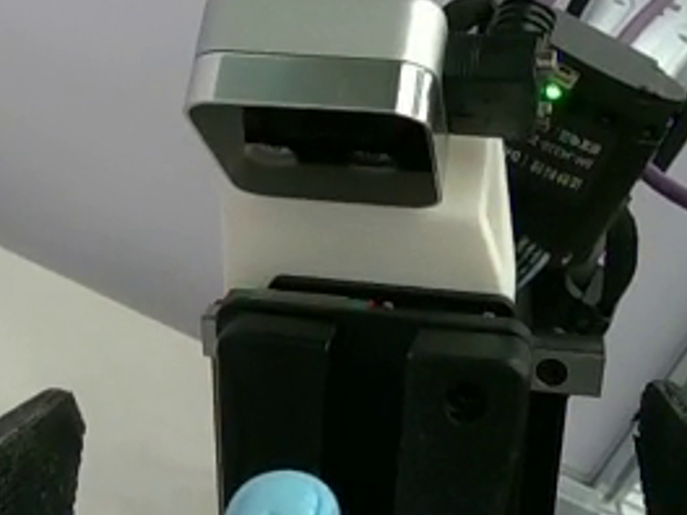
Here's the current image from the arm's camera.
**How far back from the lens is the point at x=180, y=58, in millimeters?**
848 millimeters.

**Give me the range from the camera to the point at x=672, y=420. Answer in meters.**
0.137 meters.

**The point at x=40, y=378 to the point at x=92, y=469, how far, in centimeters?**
9.4 centimeters.

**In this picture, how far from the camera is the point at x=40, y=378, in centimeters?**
73.5 centimeters.

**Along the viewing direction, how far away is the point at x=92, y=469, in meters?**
0.678 meters.

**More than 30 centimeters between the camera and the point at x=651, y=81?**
No.

